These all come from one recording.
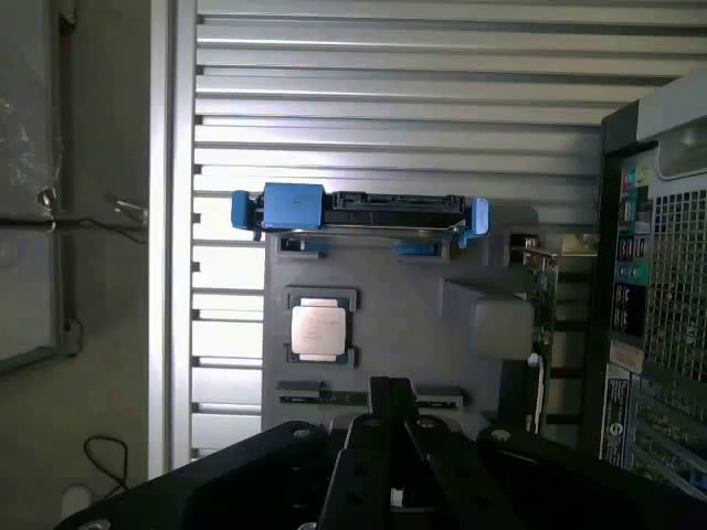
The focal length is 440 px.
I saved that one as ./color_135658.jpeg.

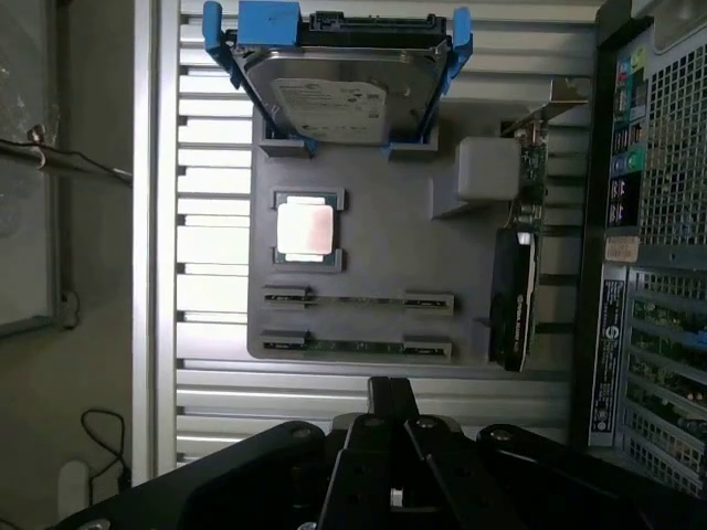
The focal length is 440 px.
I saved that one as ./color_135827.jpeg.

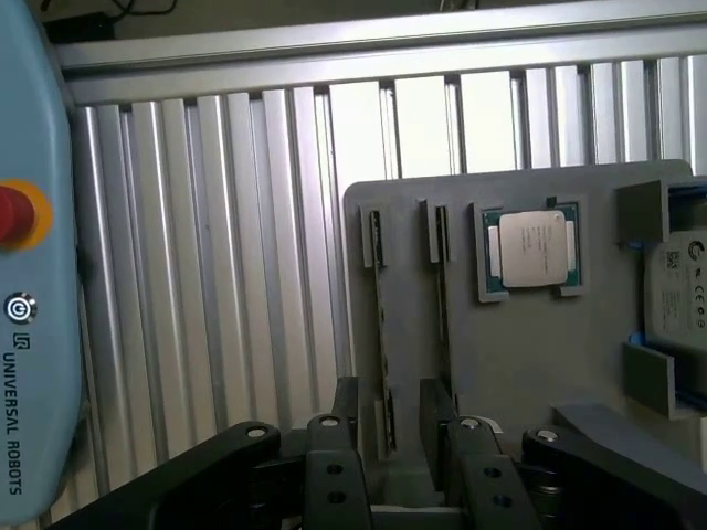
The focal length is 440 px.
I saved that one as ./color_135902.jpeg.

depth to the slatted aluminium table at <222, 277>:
26.8 cm
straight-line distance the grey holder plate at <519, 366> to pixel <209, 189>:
21.7 cm
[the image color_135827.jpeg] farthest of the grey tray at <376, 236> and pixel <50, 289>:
Pixel <50, 289>
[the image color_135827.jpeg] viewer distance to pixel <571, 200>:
34.3 cm
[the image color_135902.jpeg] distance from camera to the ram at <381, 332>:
24.7 cm
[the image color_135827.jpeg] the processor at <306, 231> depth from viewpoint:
32.9 cm
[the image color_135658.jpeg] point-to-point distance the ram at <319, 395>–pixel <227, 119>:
23.5 cm
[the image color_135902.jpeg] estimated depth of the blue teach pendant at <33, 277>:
22.8 cm
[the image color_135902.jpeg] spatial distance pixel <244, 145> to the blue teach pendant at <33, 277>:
13.6 cm
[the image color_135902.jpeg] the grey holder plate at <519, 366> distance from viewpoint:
26.1 cm
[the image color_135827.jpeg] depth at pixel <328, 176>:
34.0 cm
